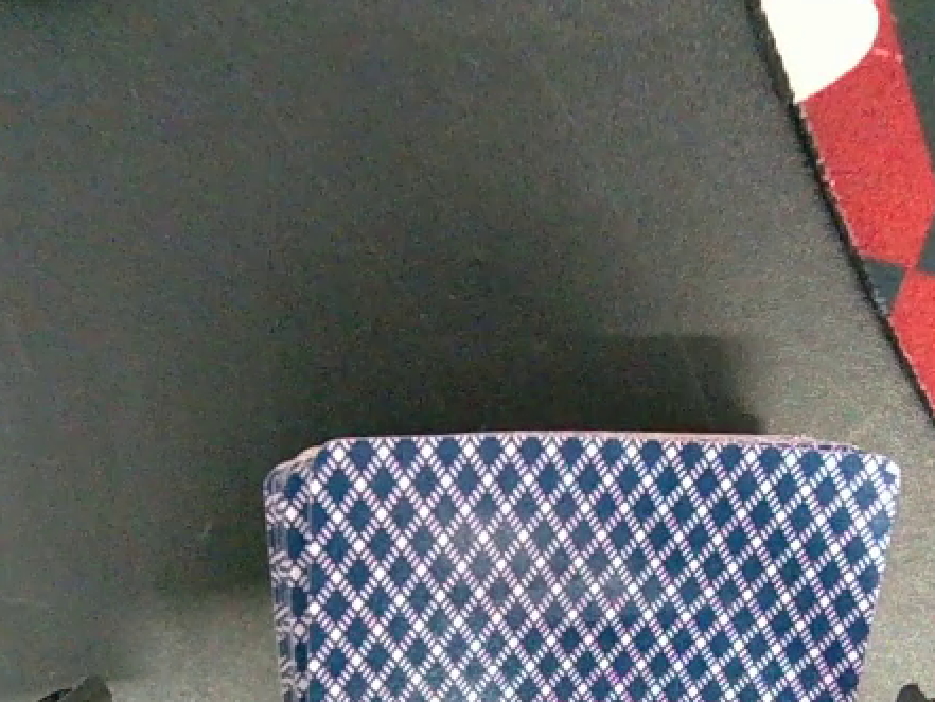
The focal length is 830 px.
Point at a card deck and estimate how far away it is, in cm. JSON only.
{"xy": [581, 679], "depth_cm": 8.8}
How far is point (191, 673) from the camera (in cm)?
10.9
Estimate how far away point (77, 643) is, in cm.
10.6
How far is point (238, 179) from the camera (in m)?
0.090
